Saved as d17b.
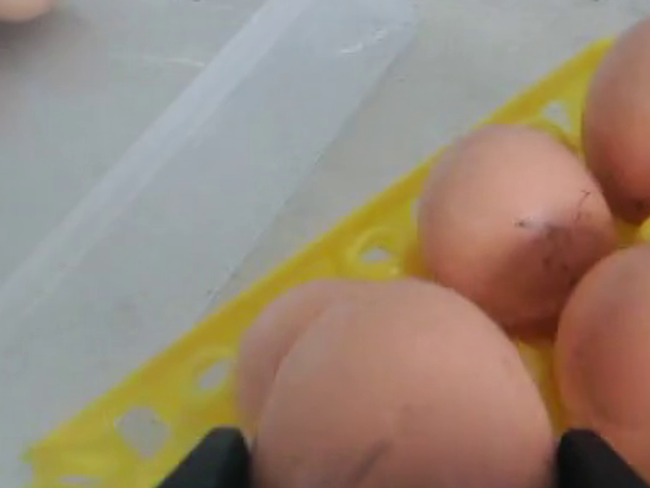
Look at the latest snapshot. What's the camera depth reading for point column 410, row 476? 3.6 inches.
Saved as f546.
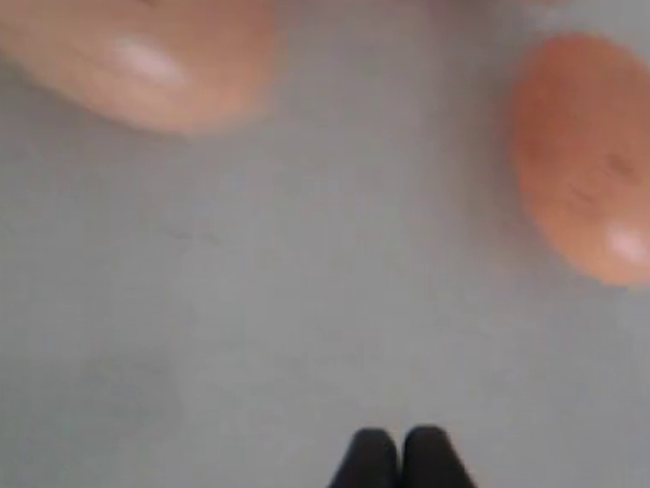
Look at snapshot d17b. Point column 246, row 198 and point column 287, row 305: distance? 4.6 inches.
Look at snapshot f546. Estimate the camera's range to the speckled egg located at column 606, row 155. 7.1 inches.
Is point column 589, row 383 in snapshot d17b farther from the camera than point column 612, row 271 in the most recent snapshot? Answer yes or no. No.
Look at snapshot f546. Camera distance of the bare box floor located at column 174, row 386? 7.3 inches.
